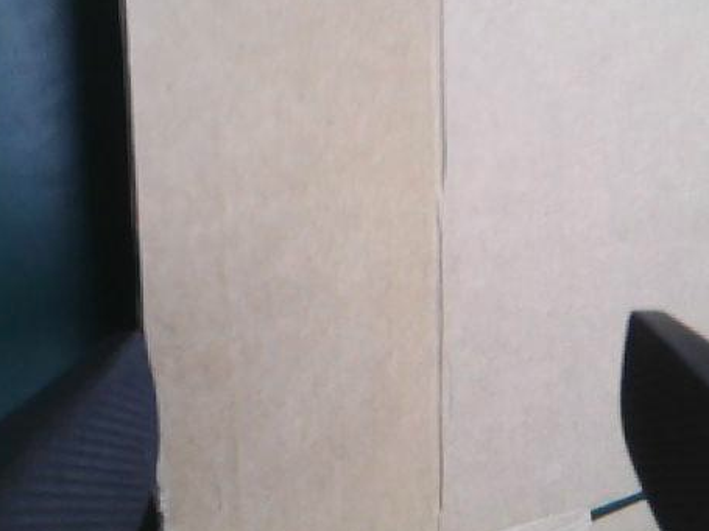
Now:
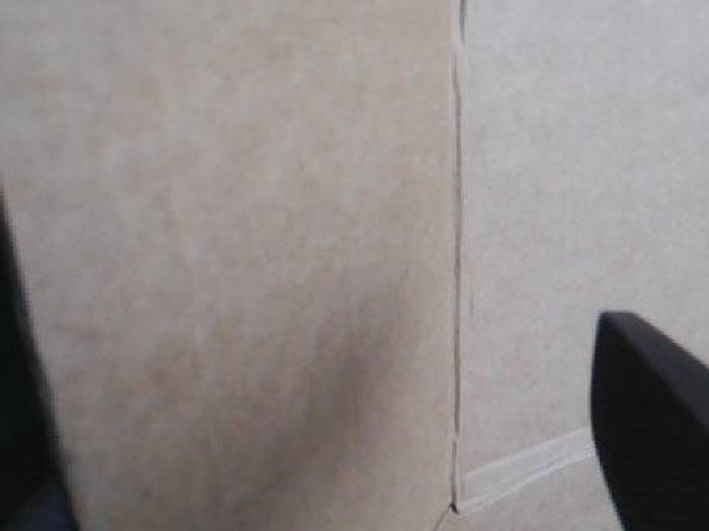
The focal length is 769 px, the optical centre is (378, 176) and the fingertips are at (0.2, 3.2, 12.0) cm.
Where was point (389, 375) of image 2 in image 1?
[374, 430]
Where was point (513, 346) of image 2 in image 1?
[485, 436]
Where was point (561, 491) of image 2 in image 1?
out of view
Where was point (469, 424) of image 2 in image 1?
[451, 502]
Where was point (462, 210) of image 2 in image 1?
[443, 318]
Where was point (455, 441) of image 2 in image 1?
[440, 517]
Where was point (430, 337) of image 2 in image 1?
[414, 413]
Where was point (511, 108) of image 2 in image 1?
[478, 242]
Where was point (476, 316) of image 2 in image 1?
[454, 407]
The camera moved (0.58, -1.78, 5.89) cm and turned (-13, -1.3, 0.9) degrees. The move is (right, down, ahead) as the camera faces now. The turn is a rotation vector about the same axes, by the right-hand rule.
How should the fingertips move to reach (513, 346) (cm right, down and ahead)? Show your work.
Same point in image 1: (485, 436)
Lens distortion: small
Corrected for the turn = (485, 436) rotated by (13, 1.3, -0.9) degrees = (500, 251)
Parallax in y = 251 - 346 = -95 px
Pixels from centre = 251 - 176 = 75 px
Depth = (focal length * move down - pixels from centre * move ahead) / parallax = (769 * (-1.78) - 75 * 5.89) / (-95) = (-1368.82 - 441.75) / (-95) = -1810.57 / (-95) = 19.1 cm
Right of the camera = (x - centre x) * depth / focal length = (513 - 378) * 19.1 / 769 = 3.4 cm
Down from the camera = (y - centre y) * depth / focal length = (346 - 176) * 19.1 / 769 = 4.2 cm
From the fingertips = (right, down, depth) - fingertips = (3.4, 4.2, 19.1) - (0.2, 3.2, 12.0) = (3.2, 1.0, 7.1) cm
Is that point where the fingertips would close? no
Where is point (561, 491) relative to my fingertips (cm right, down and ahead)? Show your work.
Same point in image 1: out of view, so can't triangulate
Depth ≈ 21.2 cm
Right of the camera = (x - centre x) * depth / focal length = (561 - 378) * 21.2 / 769 = 5.0 cm
Down from the camera = (y - centre y) * depth / focal length = (491 - 176) * 21.2 / 769 = 8.7 cm
From the fingertips = (right, down, depth) - fingertips = (5.0, 8.7, 21.2) - (0.2, 3.2, 12.0) = (4.8, 5.5, 9.2) cm
Is that point where the fingertips would close? no
